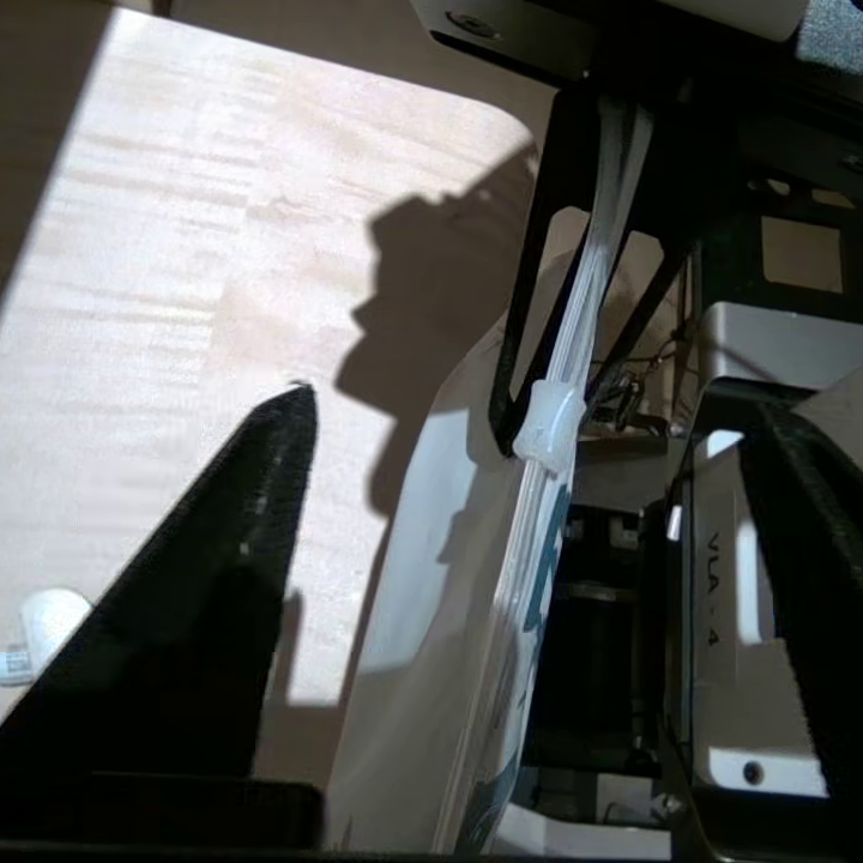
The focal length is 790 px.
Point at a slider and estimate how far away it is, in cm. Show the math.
Pixel: (547, 420)
Endpoints: (539, 464), (566, 383)
Span in the image = √((566 - 539)² + (464 - 383)²) = 85 px
Real span ≈ 1.2 cm
Depth = focal length × real span / span in the image = 790 × 1.2 / 85 = 11.2 cm
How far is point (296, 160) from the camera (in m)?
0.338
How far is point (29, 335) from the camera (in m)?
0.289
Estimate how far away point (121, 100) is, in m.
0.328
